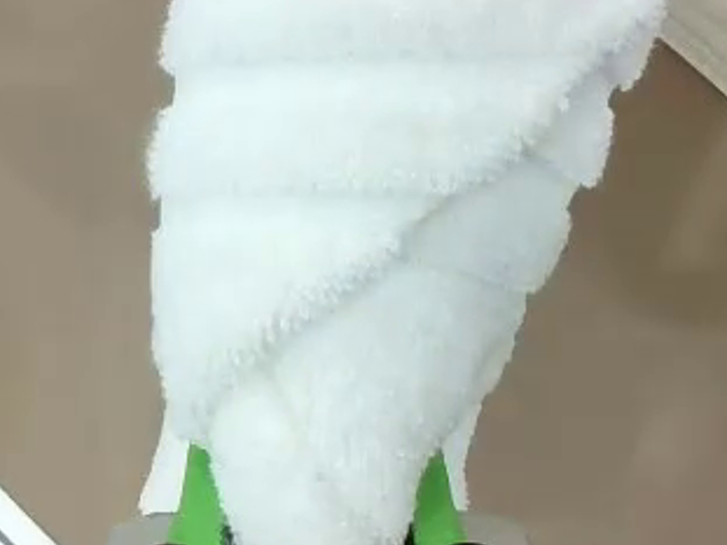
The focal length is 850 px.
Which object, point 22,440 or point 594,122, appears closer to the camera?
point 594,122

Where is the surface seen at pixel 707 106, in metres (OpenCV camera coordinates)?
(0.133, -0.063, 0.304)

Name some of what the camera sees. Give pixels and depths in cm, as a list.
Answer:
- white towel [396, 87]: 10.5 cm

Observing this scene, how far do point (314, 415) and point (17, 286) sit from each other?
263 mm

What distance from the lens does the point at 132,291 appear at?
1.082 ft

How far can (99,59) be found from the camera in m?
0.330

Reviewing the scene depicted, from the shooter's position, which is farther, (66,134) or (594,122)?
(66,134)

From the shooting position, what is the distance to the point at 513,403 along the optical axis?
0.314 m

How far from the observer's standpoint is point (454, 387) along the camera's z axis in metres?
0.116

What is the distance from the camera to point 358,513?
112mm

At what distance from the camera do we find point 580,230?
0.310 m

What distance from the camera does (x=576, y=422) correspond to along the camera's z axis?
0.312 meters

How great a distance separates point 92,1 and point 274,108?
0.261 meters

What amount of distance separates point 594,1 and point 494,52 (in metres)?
0.016

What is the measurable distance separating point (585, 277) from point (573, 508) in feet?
0.293

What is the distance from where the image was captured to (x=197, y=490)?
117 millimetres

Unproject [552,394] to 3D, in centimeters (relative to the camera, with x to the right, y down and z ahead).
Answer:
(7.2, 4.6, 31.3)

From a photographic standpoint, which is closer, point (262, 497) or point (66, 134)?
point (262, 497)
